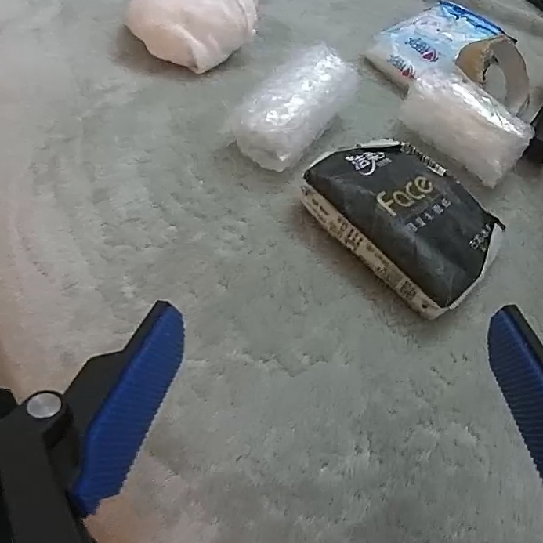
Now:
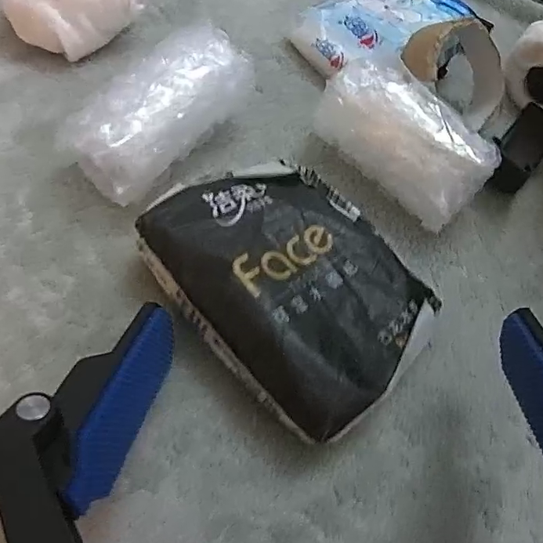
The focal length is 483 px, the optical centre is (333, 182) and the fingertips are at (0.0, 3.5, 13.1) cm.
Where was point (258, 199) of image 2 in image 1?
[382, 159]
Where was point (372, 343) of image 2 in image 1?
[466, 247]
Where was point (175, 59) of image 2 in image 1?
[307, 67]
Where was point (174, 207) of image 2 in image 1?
[328, 165]
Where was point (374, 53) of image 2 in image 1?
[438, 64]
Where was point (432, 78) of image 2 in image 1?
[480, 81]
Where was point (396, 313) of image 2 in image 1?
[478, 230]
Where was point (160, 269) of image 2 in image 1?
[323, 206]
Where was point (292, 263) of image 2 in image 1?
[410, 198]
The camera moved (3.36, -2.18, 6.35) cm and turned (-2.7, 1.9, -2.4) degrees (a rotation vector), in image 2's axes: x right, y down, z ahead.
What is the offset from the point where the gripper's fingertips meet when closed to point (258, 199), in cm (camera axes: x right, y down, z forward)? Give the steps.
In image 1: (382, 159)
Lens distortion: small
Without the rotation = (382, 159) rotated by (2.7, -1.9, 2.4) degrees = (367, 138)
Shift in x = 367 - 258 = 109 px
Pixels from centre = 367 - 333 = 34 px
Depth = (focal length * move right - pixels from centre * move ahead) / shift = (483 * 3.36 - 34 * 6.35) / 109 = (1622.88 - 215.9) / 109 = 1406.98 / 109 = 12.9 cm
Right of the camera = (x - centre x) * depth / focal length = (258 - 333) * 12.9 / 483 = -2.0 cm
Down from the camera = (y - centre y) * depth / focal length = (199 - 182) * 12.9 / 483 = 0.5 cm
From the fingertips = (right, down, depth) - fingertips = (-2.0, 0.5, 12.9) - (0.0, 3.5, 13.1) = (-2.0, -3.0, -0.2) cm
If I closed now, would that point be between the fingertips? no
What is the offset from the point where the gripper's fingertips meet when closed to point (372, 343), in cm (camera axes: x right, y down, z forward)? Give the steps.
In image 1: (466, 247)
Lens distortion: small
Without the rotation = (466, 247) rotated by (2.7, -1.9, 2.4) degrees = (446, 229)
Shift in y = 229 - 343 = -114 px
Pixels from centre = 229 - 182 = 47 px
Depth = (focal length * move down - pixels from centre * move ahead) / shift = (483 * (-2.18) - 47 * 6.35) / (-114) = (-1052.94 - 298.45) / (-114) = -1351.39 / (-114) = 11.9 cm
Right of the camera: about 1.0 cm
Down from the camera: about 4.1 cm
From the fingertips = (right, down, depth) - fingertips = (1.0, 4.1, 11.9) - (0.0, 3.5, 13.1) = (1.0, 0.6, -1.2) cm
If I closed now, would that point be between the fingertips? yes
